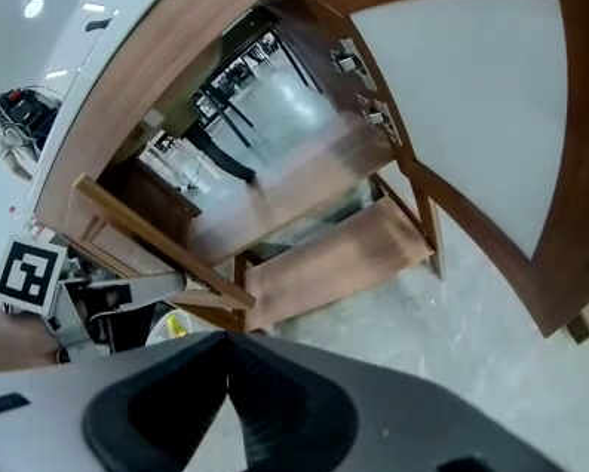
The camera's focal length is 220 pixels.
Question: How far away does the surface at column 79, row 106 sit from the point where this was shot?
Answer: 6.5 inches.

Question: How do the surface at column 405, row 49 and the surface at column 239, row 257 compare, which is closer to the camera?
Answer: The surface at column 405, row 49.

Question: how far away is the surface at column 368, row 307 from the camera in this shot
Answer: 25.3 inches.

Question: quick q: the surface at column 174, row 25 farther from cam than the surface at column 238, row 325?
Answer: No.

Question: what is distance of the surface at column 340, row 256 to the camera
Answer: 25.0 inches.

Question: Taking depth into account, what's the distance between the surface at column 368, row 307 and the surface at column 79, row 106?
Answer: 30.0 inches.

